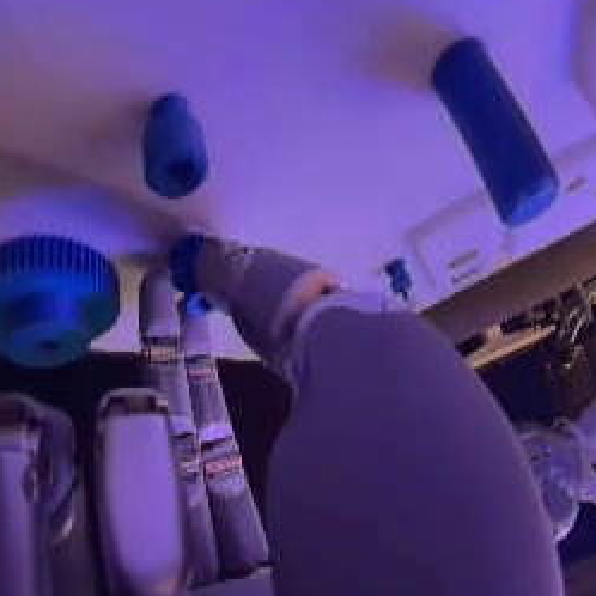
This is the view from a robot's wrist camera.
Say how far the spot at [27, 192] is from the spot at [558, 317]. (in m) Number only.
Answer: 1.822
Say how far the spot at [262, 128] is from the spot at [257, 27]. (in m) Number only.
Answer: 0.024
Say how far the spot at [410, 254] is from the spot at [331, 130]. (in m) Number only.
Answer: 0.126
